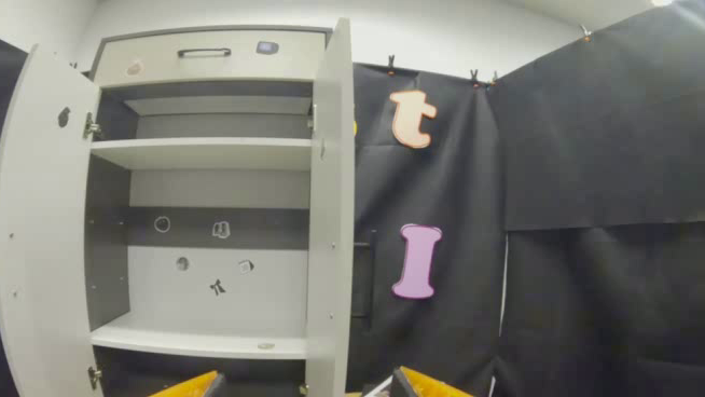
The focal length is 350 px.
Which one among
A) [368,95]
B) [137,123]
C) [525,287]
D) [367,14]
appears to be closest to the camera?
[137,123]

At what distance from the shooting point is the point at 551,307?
988 millimetres

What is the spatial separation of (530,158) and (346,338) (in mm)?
1120

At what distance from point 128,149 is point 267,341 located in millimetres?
566

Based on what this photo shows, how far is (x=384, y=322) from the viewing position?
3.872 feet

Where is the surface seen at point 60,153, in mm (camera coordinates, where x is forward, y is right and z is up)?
(456, -521, 117)

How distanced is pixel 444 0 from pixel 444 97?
38.14 inches

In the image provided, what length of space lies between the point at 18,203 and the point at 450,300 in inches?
52.15

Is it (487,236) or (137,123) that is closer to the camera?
(137,123)

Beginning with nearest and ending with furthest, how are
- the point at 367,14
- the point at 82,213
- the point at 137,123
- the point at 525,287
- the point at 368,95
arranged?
the point at 82,213
the point at 137,123
the point at 525,287
the point at 368,95
the point at 367,14

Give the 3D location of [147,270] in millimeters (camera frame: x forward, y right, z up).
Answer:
(793, -554, -210)

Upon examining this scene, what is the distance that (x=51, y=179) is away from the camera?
1.402 feet

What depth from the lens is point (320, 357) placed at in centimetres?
47.8

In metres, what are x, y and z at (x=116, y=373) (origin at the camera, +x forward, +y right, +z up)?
(0.579, -0.561, -0.469)

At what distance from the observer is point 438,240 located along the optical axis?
1264mm

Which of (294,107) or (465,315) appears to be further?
(465,315)

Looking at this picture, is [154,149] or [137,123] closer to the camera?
[154,149]

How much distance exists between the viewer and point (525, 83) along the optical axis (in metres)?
1.206

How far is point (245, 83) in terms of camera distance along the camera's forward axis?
27.88 inches

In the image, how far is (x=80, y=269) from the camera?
0.513 metres

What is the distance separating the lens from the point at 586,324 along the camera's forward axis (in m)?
0.828

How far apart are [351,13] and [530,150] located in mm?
1231

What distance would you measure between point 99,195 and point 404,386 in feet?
2.570
